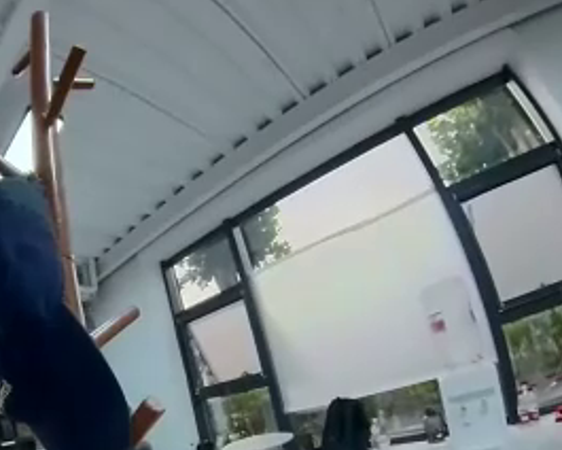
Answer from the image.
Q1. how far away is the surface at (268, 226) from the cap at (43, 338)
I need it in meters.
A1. Approx. 2.812 m

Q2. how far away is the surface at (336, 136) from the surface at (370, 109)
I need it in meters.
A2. Approx. 0.318 m

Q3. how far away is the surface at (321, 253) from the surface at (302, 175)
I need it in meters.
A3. Approx. 0.700 m

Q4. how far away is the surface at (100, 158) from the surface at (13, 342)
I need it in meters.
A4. Approx. 2.422 m

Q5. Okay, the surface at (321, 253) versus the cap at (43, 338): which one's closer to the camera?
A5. The cap at (43, 338)

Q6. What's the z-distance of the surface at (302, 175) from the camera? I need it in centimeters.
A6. Approx. 293.0 cm

